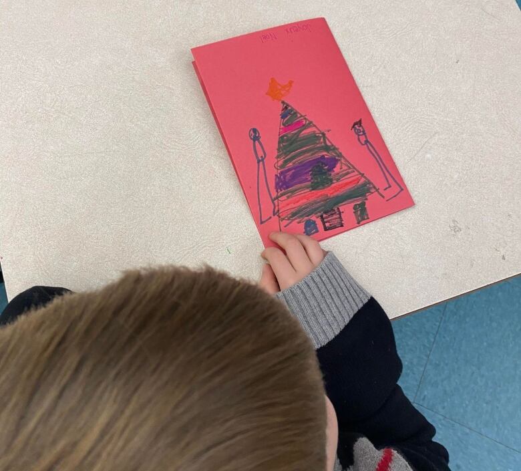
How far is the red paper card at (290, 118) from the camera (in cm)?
52.5
